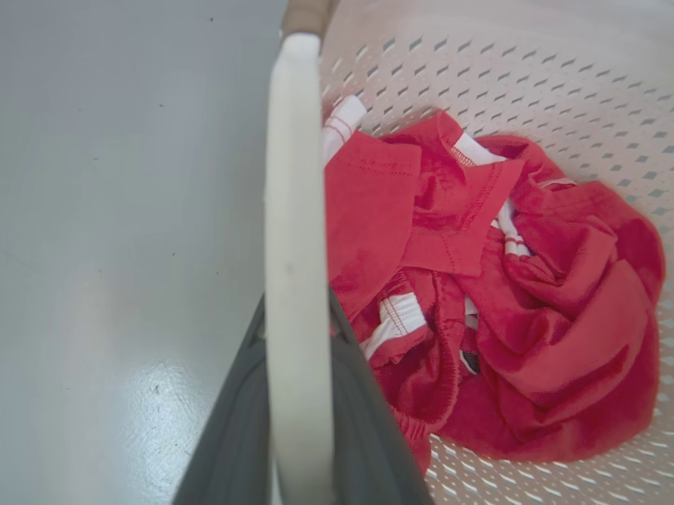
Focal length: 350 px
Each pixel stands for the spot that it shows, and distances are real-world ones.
(1) How far would I have to move to get from point (x=184, y=47) to point (x=392, y=351) in a straight line?
Solution: About 0.235 meters apart.
(2) How far does the camera sit from point (x=152, y=307)?
Solution: Close to 0.207 meters.
(3) Guess how far point (x=445, y=268) is from the lens.
Solution: I'd estimate 0.205 meters.
